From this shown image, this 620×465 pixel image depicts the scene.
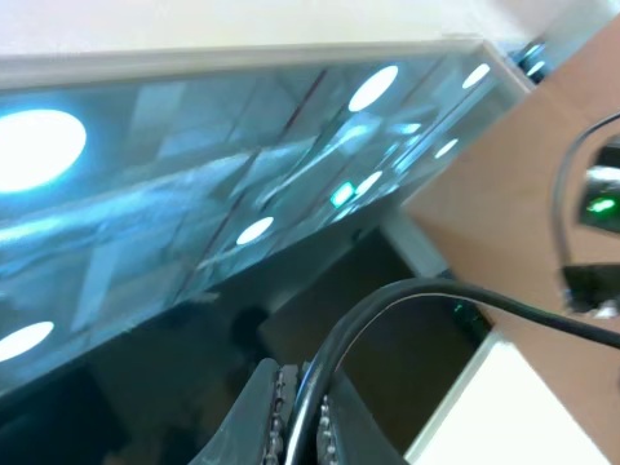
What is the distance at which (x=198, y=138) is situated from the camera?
63.3 centimetres

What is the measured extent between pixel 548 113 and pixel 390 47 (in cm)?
31.8

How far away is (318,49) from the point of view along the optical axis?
2.086ft

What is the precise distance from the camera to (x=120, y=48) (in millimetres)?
416

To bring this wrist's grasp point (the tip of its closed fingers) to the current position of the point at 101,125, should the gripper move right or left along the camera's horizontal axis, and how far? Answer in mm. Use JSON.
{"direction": "left", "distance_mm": 247}

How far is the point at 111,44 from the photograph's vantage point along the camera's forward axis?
409mm

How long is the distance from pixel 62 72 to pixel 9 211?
0.222m

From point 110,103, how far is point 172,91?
3.15 inches

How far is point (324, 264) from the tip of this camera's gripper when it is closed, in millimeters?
1275

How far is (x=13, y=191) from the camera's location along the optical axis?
0.492 meters

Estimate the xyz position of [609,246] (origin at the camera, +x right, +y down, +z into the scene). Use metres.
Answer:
(0.553, 0.025, 0.782)

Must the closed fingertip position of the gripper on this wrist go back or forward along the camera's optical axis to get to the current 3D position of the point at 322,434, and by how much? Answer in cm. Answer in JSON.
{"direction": "back", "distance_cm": 2.9}

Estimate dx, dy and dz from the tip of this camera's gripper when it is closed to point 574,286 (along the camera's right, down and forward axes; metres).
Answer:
(0.232, 0.013, 0.271)

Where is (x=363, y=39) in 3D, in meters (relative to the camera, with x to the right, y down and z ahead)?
(0.090, -0.326, 0.710)

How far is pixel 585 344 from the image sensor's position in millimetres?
874

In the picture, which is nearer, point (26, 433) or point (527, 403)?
point (26, 433)

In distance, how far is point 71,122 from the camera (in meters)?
0.464

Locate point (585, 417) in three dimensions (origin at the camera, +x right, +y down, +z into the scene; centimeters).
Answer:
(60.6, 40.8, 92.6)

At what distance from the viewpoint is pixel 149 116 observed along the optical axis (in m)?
0.534

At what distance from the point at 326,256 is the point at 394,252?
0.297 metres

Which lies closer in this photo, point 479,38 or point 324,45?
point 324,45

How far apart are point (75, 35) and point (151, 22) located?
91mm

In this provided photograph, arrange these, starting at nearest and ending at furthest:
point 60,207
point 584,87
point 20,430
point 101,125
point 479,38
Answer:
point 101,125
point 60,207
point 584,87
point 20,430
point 479,38

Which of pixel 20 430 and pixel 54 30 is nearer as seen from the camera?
pixel 54 30

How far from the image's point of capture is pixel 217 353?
1.068 meters

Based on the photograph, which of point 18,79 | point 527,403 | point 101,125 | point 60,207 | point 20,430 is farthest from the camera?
point 527,403

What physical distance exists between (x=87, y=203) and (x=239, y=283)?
63.7cm
